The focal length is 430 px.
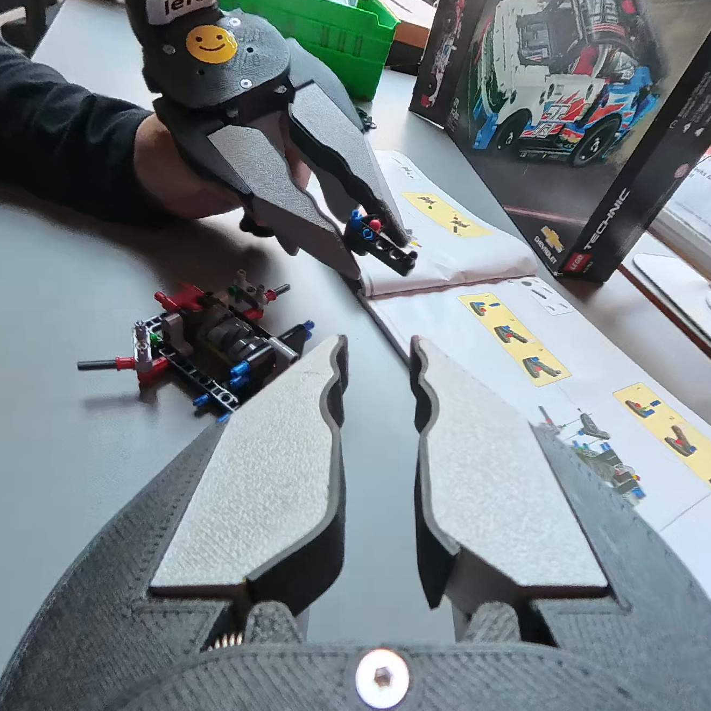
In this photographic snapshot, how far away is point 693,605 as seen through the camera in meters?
0.057

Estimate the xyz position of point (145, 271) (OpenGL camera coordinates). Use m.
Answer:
(-0.136, 0.054, -0.297)

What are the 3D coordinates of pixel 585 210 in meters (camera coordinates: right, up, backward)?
(0.211, 0.130, -0.390)

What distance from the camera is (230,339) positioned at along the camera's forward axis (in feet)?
0.762

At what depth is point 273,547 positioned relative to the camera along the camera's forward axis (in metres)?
0.068

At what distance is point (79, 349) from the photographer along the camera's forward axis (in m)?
0.241

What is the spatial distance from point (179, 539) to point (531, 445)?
68mm

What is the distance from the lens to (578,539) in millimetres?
67

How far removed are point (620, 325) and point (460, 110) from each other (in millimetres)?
415

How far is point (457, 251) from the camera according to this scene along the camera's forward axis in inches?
15.21

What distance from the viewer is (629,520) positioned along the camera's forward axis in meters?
0.070

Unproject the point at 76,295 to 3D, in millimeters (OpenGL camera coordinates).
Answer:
(-163, 34, -269)

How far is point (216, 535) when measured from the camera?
70mm

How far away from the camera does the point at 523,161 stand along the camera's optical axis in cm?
48.8
